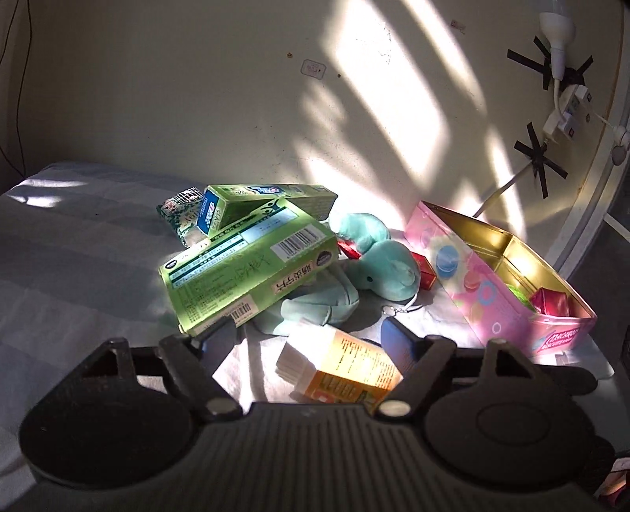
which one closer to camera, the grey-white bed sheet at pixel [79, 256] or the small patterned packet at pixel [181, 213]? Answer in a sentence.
When the grey-white bed sheet at pixel [79, 256] and the small patterned packet at pixel [181, 213] are compared by distance to the camera, the closer is the grey-white bed sheet.
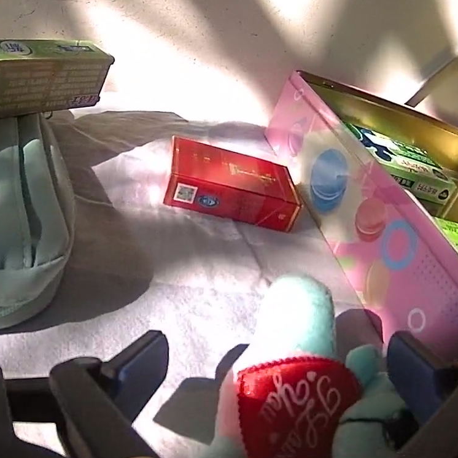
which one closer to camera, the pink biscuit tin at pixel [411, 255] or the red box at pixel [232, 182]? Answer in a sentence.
When the pink biscuit tin at pixel [411, 255] and the red box at pixel [232, 182] are compared by distance to the camera, the closer is the pink biscuit tin.
